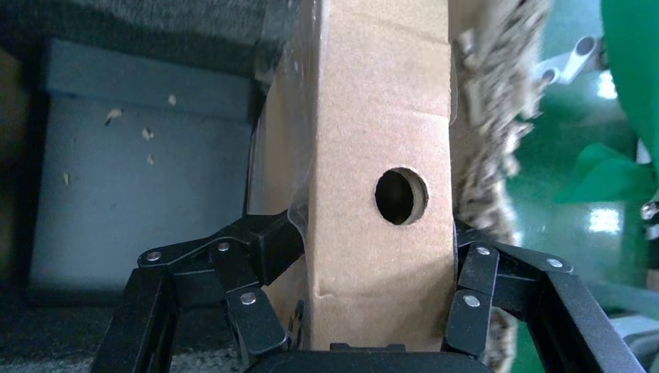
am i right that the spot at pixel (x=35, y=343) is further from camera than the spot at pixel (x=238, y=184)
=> Nope
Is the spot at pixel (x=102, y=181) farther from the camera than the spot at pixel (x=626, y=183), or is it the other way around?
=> The spot at pixel (x=626, y=183)
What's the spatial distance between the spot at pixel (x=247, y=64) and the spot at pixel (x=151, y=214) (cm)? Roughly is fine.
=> 16 cm
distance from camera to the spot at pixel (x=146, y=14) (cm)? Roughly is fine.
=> 23 cm
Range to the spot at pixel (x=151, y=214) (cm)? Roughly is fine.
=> 31 cm
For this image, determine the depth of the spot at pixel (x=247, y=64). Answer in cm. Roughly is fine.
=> 28 cm
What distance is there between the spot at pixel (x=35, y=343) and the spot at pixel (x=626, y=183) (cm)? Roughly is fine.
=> 80 cm
